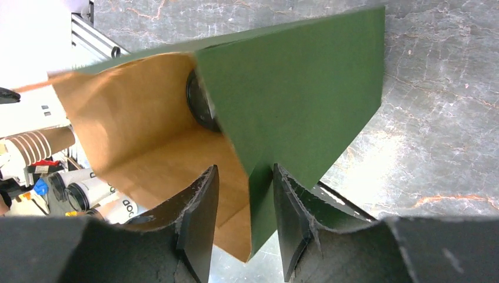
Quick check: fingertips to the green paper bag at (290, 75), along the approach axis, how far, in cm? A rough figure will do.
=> 4 centimetres
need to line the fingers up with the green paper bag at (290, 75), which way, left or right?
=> Right
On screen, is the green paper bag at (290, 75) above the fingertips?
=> Yes
